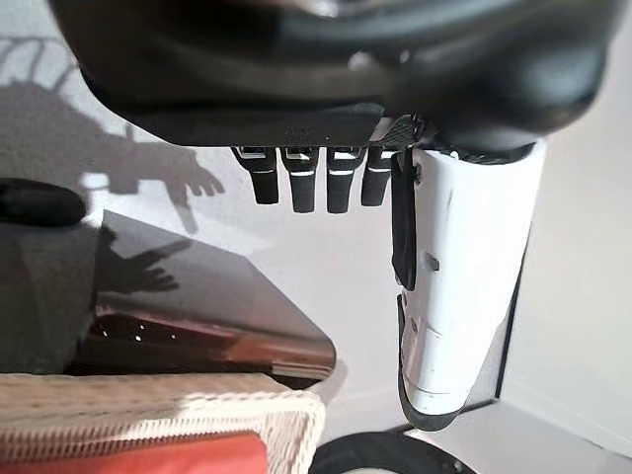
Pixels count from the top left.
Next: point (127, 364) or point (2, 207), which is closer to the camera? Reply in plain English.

Point (127, 364) is closest.

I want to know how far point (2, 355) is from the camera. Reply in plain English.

Approximately 0.468 m.

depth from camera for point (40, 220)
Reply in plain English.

Somewhere near 0.490 m.

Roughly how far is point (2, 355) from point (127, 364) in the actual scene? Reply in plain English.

I get 0.349 m.

